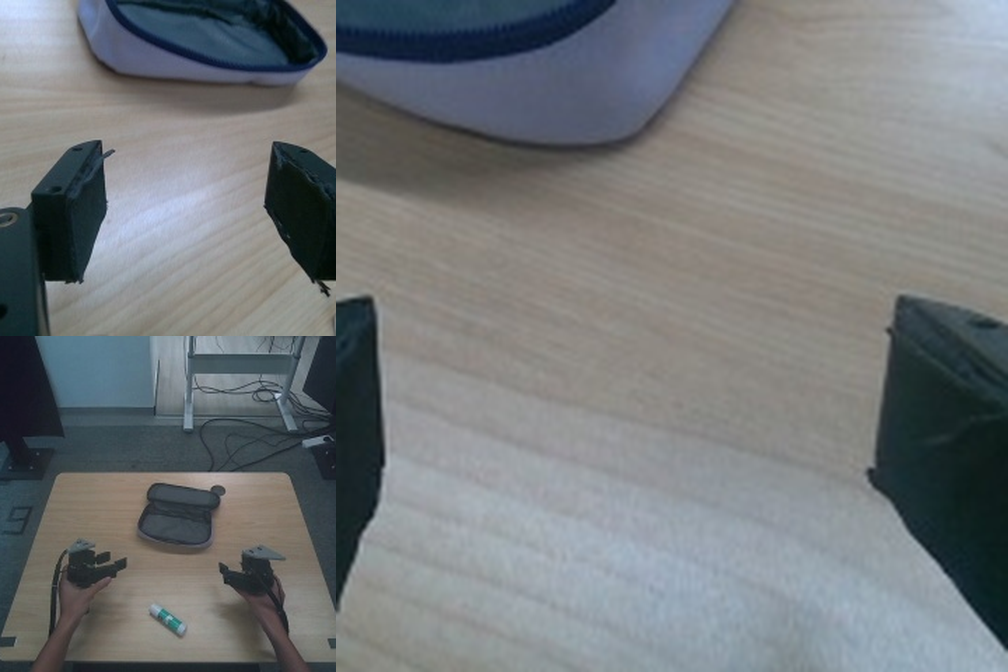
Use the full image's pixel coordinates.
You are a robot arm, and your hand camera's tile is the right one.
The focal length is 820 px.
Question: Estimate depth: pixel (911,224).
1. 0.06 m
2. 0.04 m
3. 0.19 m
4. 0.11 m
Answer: 3

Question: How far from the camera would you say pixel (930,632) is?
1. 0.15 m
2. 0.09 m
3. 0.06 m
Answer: 1

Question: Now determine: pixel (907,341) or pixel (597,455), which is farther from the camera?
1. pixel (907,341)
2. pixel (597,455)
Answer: 2

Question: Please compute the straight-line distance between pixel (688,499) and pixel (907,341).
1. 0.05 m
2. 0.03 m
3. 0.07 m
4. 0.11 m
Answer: 3

